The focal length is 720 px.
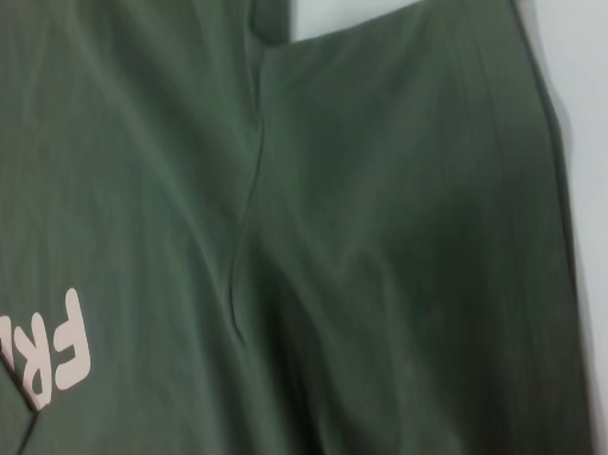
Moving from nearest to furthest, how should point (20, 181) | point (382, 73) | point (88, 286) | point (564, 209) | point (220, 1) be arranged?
point (564, 209)
point (382, 73)
point (220, 1)
point (88, 286)
point (20, 181)

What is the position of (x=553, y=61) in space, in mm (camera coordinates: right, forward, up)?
(69, 203, 46)

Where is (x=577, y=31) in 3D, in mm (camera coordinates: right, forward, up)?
(74, 199, 53)

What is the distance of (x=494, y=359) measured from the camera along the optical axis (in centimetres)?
20.3

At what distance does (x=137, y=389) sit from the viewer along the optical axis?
1.060ft

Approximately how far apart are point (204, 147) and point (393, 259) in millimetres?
113

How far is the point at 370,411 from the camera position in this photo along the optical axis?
0.23m

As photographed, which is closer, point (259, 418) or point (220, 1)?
point (259, 418)

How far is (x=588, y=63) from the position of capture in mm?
197

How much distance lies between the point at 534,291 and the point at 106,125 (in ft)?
0.76

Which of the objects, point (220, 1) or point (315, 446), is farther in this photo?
point (220, 1)

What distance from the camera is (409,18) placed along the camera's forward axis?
226mm

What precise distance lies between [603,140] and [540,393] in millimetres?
70

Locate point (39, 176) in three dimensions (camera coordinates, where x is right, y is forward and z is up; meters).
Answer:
(-0.145, 0.395, 0.028)

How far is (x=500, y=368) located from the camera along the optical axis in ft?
0.66

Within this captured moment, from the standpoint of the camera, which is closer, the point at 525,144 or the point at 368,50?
the point at 525,144

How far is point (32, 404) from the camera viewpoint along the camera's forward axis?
1.267 feet

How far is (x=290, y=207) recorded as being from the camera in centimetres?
25.6

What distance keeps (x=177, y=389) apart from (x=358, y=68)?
0.509 ft

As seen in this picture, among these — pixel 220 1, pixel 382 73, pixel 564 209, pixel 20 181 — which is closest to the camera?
pixel 564 209

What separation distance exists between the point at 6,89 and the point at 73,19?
0.270 feet

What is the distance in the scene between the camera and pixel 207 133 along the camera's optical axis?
296mm
